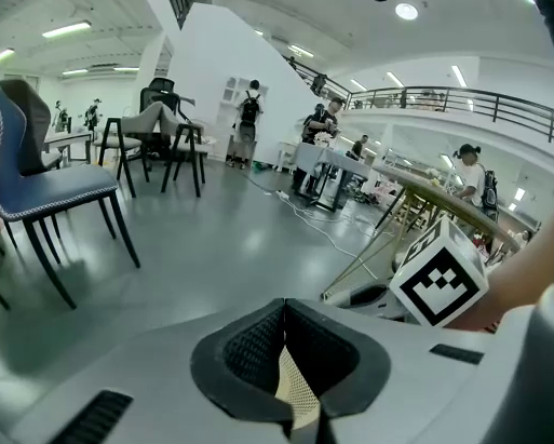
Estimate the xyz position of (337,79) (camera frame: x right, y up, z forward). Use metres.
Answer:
(3.171, 7.600, 6.649)

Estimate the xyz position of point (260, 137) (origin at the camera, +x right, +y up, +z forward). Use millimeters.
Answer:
(-427, 2172, 3909)

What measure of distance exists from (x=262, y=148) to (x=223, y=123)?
3.928ft

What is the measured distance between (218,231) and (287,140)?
400.1 cm

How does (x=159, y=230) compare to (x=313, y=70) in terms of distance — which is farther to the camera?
(x=313, y=70)

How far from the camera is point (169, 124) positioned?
1121mm

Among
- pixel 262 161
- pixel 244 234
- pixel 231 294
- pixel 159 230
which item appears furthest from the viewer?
pixel 262 161

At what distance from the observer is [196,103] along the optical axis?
2.951 meters

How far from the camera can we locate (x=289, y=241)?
1289 mm

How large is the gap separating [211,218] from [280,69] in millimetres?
4253

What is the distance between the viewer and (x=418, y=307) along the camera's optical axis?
0.342 feet

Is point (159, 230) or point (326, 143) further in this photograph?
point (326, 143)

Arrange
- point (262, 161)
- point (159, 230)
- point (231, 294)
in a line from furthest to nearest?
point (262, 161) → point (159, 230) → point (231, 294)

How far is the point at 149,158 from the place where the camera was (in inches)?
80.65

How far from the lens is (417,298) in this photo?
0.347ft

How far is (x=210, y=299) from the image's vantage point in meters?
0.651

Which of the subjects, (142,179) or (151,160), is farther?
(151,160)

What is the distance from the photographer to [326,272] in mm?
1052

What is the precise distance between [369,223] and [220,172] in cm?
257.8

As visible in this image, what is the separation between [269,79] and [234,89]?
899 mm

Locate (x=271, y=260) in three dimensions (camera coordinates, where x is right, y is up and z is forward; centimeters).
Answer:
(-3.5, -24.6, 101.6)

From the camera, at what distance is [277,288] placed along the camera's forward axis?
0.820 m

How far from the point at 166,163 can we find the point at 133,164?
513 mm
